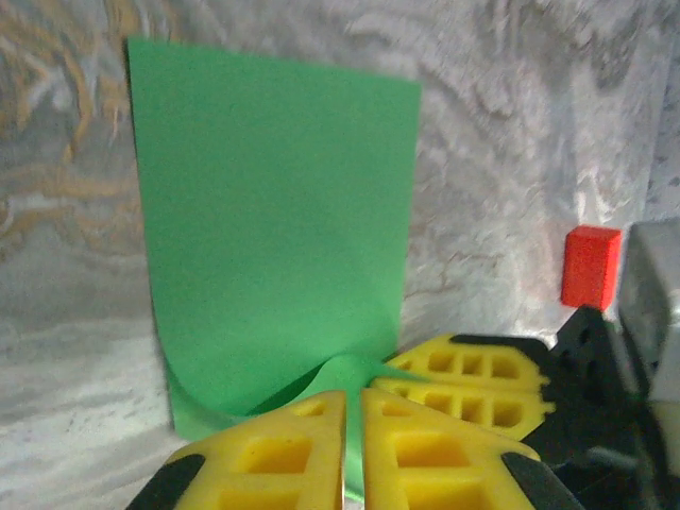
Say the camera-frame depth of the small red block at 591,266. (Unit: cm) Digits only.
30.5
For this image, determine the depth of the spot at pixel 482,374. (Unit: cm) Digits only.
15.8
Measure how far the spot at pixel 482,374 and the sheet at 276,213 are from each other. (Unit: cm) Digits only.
9.8
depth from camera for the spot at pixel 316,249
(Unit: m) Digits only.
0.139
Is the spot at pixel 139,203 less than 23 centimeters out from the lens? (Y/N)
Y
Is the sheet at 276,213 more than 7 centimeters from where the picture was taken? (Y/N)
Y
